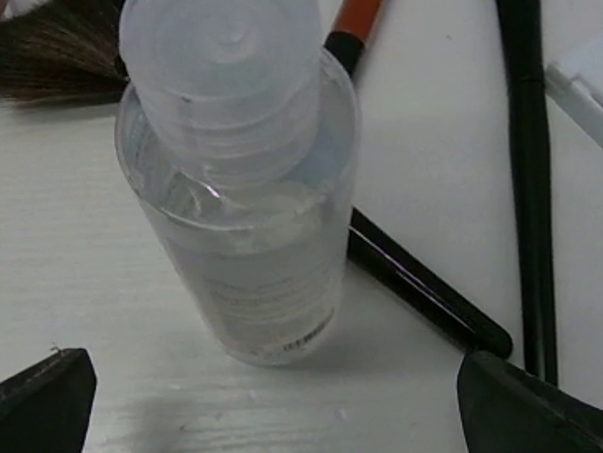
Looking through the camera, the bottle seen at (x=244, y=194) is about 3.9 inches away.
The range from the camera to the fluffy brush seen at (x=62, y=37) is 8.2 inches.
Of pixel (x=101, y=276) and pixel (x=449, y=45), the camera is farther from pixel (x=449, y=45).
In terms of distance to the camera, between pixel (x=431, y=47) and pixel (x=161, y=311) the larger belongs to pixel (x=431, y=47).
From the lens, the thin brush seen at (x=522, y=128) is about 8.0 inches away.
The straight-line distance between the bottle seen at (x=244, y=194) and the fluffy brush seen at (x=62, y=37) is 5.6 inches.
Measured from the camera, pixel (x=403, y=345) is 7.2 inches away.
